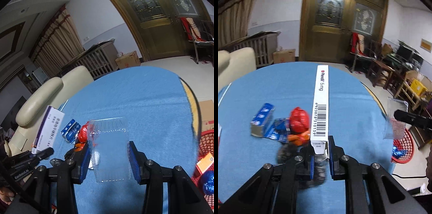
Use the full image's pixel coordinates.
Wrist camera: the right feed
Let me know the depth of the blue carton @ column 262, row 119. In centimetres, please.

Around 20.9 cm.

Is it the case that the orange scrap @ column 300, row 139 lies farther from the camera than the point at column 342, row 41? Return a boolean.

false

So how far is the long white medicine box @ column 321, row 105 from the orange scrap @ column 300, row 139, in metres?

About 0.148 m.

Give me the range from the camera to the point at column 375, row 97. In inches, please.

The depth is 17.0 in.

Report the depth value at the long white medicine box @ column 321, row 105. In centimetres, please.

Roughly 9.3 cm.

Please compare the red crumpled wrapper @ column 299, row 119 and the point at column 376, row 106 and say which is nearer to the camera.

It's the red crumpled wrapper @ column 299, row 119.

